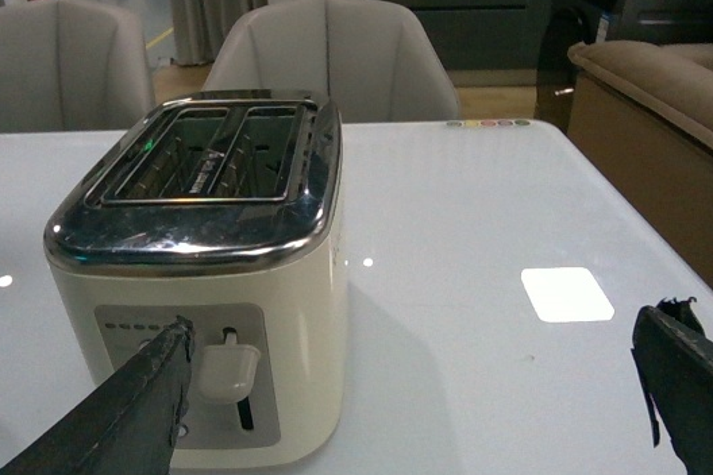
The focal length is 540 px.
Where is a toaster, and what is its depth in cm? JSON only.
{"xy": [204, 281], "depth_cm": 25.6}
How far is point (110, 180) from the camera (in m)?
0.31
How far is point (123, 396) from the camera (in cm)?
7.7
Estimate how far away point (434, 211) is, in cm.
64.5
